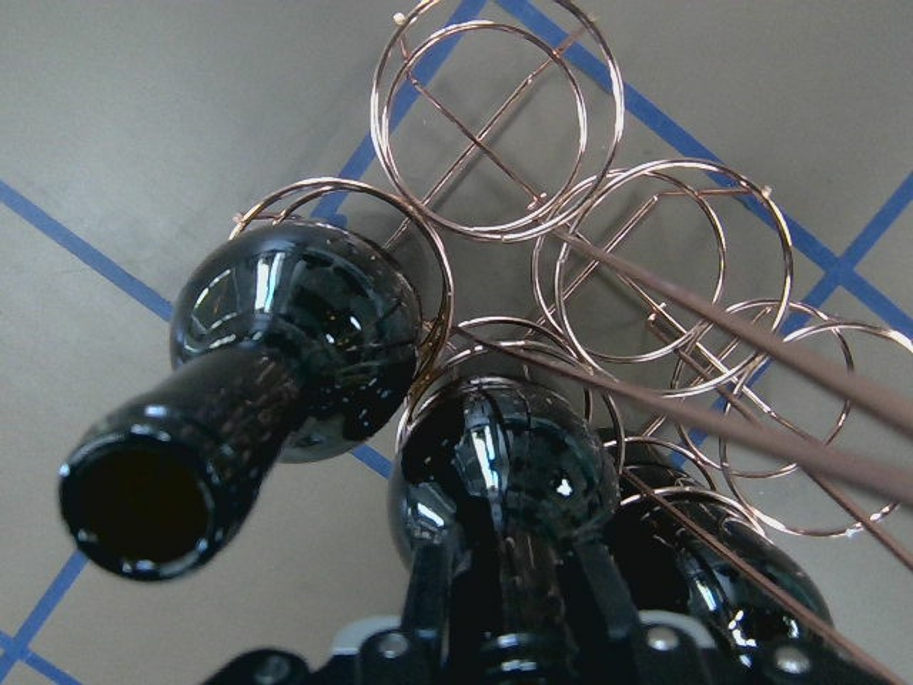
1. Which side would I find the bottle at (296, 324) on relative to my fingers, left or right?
left
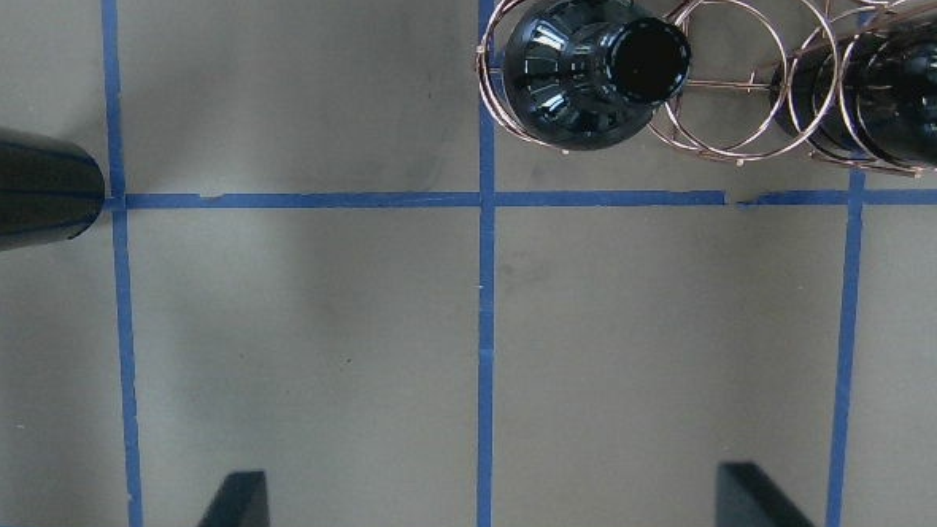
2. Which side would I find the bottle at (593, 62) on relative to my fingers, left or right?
right
